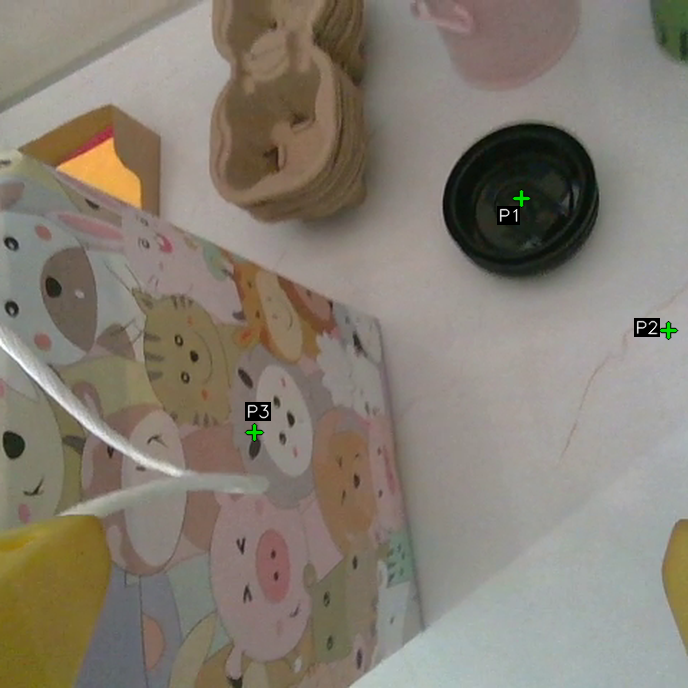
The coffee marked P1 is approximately 9.1 cm in width.
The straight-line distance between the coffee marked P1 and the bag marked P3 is 21.9 cm.
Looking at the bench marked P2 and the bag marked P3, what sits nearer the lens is the bag.
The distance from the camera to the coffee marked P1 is 34.7 cm.
